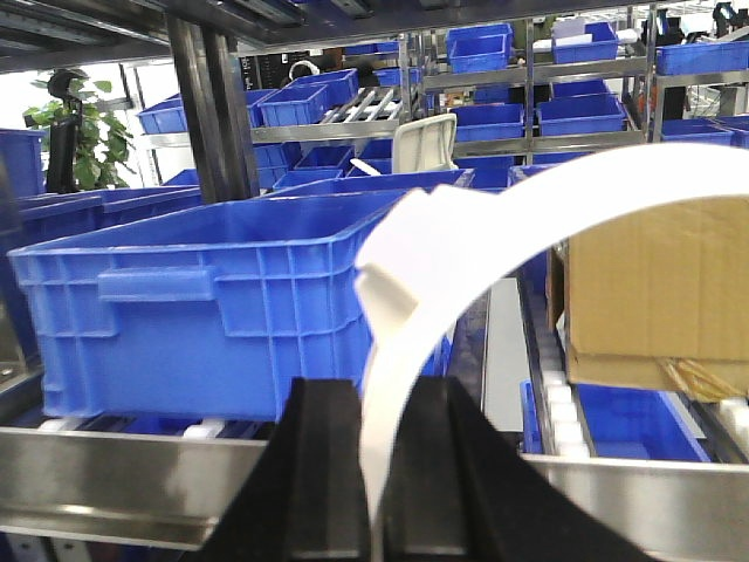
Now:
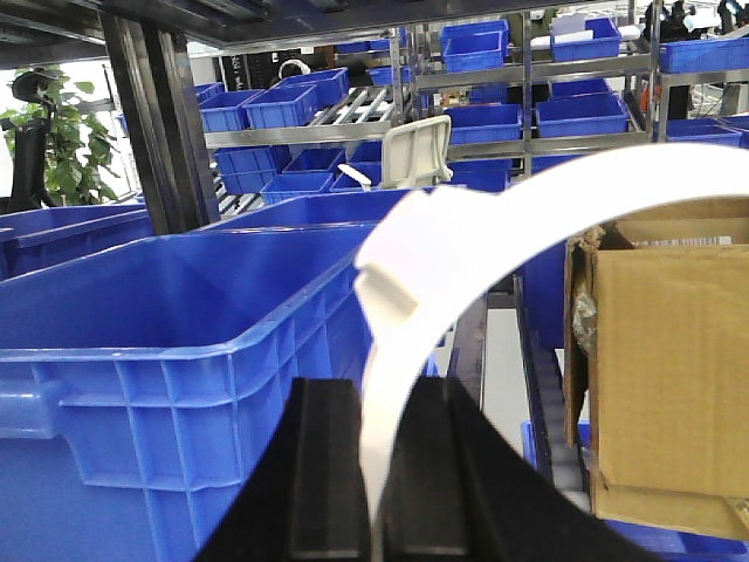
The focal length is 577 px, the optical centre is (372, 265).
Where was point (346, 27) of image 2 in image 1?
[371, 32]
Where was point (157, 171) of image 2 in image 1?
[209, 154]
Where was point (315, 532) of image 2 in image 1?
on the gripper
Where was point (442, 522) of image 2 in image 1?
on the gripper
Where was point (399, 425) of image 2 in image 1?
on the gripper
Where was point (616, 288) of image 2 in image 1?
hidden
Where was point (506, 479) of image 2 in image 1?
on the gripper
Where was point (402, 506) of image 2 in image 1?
on the gripper
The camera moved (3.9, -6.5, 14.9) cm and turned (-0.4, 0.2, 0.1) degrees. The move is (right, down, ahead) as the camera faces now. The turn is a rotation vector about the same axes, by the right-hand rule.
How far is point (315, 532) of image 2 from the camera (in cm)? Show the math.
Match in image 1: it moves with the camera, so can't triangulate
Estimated depth: about 7.5 cm
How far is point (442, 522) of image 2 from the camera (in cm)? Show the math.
Match in image 1: it moves with the camera, so can't triangulate
Estimated depth: about 7.9 cm
